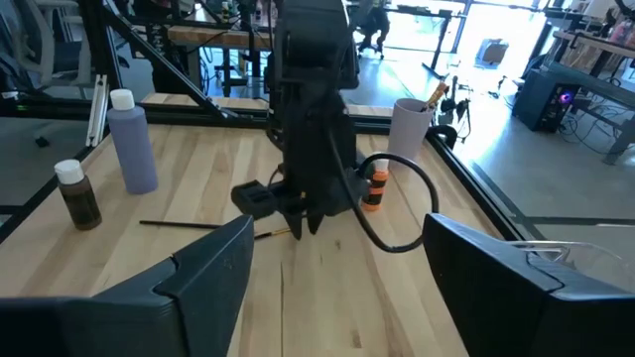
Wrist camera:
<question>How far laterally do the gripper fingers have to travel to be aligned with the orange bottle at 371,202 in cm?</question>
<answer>8.1 cm right</answer>
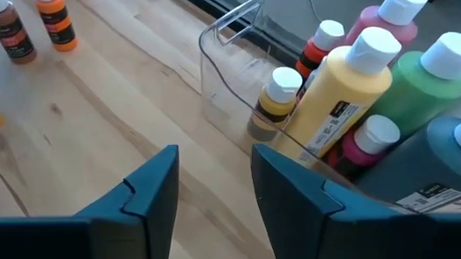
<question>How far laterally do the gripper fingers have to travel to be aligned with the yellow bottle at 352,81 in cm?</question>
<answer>10.5 cm right</answer>
